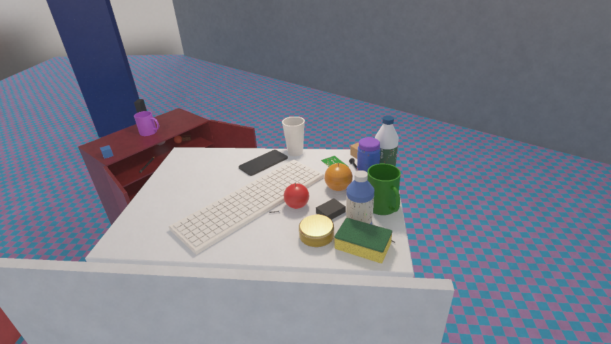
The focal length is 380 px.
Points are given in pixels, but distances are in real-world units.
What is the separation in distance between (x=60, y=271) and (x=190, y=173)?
0.594 metres

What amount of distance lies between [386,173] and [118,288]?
66.4cm

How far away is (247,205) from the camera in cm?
100.3

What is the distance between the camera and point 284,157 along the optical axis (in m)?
1.218

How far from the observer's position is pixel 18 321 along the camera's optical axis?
0.701 metres

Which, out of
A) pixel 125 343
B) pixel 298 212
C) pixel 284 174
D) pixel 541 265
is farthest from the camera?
pixel 541 265

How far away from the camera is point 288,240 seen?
902 mm

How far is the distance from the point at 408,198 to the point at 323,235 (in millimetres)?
1656

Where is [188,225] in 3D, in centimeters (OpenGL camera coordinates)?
(-29.2, -13.4, -93.9)

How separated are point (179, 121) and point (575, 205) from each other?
2355 millimetres

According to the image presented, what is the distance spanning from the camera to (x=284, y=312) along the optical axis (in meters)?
0.605

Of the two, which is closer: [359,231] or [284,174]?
[359,231]

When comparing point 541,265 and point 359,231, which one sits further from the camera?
point 541,265

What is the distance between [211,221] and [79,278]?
36.4cm

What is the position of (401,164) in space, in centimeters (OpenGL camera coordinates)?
(70.4, 5.2, -274.3)

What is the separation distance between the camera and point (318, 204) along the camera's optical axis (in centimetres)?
101.5

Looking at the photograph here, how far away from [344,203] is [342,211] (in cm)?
4.8

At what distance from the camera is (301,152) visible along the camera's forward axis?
48.67 inches

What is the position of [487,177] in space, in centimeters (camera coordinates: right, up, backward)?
(124.0, -3.5, -256.3)

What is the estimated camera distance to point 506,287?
70.51 inches

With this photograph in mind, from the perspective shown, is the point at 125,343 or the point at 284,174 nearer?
the point at 125,343

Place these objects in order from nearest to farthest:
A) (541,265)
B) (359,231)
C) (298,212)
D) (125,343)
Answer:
(125,343)
(359,231)
(298,212)
(541,265)

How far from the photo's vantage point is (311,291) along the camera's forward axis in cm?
57.0
